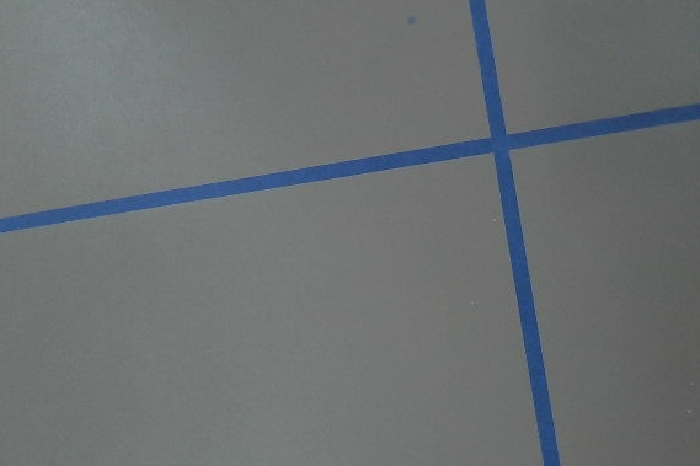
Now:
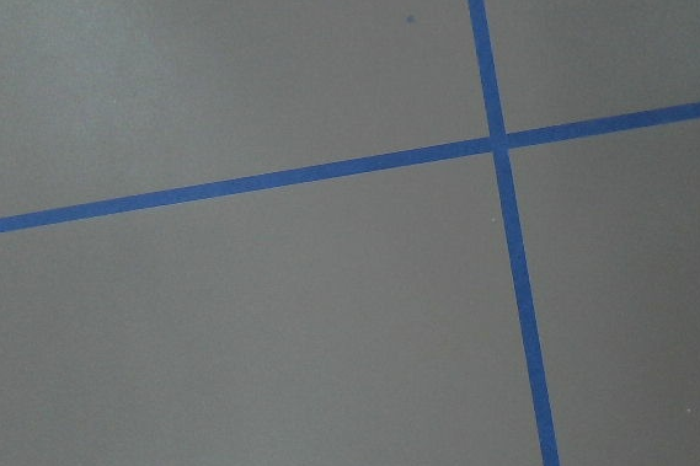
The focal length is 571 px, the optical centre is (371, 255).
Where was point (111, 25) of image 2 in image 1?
[112, 25]
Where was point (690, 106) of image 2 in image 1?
[691, 107]
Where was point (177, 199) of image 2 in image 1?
[179, 200]
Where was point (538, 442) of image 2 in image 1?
[539, 442]
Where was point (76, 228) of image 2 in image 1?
[78, 228]
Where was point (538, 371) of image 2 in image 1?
[539, 372]
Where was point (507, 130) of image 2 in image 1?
[508, 131]
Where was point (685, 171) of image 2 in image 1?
[686, 172]
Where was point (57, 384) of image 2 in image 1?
[58, 384]
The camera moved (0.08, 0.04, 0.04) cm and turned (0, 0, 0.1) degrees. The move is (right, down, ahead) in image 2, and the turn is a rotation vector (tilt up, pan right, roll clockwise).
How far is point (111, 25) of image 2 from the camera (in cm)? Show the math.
Same point in image 1: (112, 25)
Lens distortion: small
With the camera's turn undone = (112, 25) rotated by (0, 0, -0.1) degrees = (112, 25)
Shift in x = 112 − 111 = 1 px, too small to triangulate
Estimated depth ≈ 39.6 cm
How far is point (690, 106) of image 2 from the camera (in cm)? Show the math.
Same point in image 1: (691, 107)
Lens distortion: small
With the camera's turn undone = (691, 107) rotated by (0, 0, -0.1) degrees = (691, 106)
Shift in x = 691 − 690 = 1 px, too small to triangulate
Estimated depth ≈ 35.6 cm
